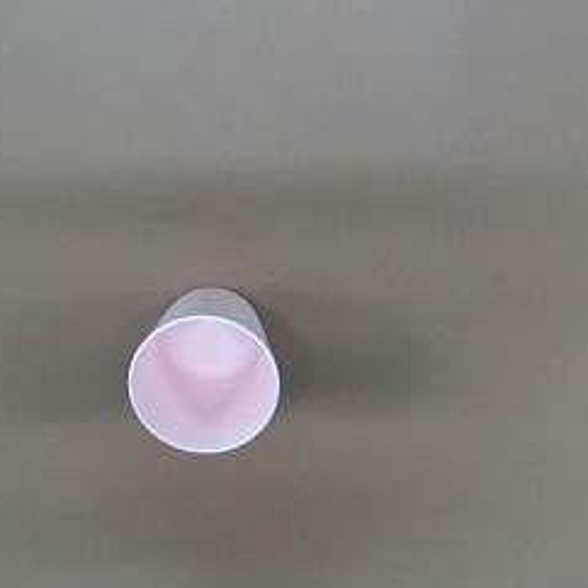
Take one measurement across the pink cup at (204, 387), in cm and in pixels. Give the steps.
True size ≈ 8.9 cm
Edges: (204, 290), (204, 453)
Size in the image = 453 − 290 = 163 px
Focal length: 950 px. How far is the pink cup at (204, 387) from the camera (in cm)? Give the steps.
Distance = focal length × true size ÷ size in the image = 950 × 8.9 ÷ 163 = 51.9 cm
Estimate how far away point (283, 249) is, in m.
0.537
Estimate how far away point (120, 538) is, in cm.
59.6
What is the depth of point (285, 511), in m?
0.595
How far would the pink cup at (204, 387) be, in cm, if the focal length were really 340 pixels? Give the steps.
Distance = focal length × true size ÷ size in the image = 340 × 8.9 ÷ 163 = 18.6 cm
